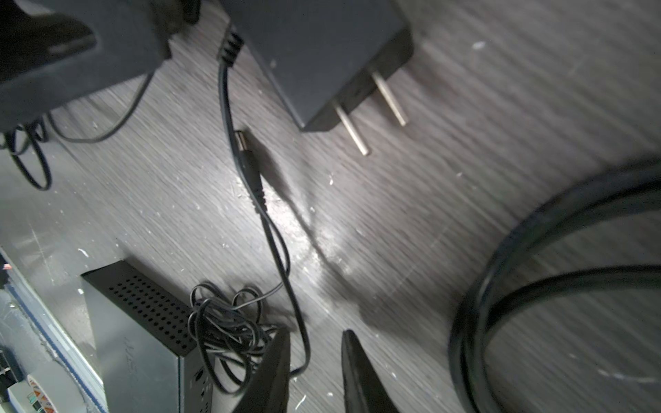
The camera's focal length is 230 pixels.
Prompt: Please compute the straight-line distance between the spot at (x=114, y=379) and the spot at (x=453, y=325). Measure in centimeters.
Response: 25.9 cm

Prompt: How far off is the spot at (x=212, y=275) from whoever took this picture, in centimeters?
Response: 14.0 cm

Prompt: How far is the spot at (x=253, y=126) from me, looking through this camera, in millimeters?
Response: 101 mm

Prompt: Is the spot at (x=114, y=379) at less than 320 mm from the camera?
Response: yep

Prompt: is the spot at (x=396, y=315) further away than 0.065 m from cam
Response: yep

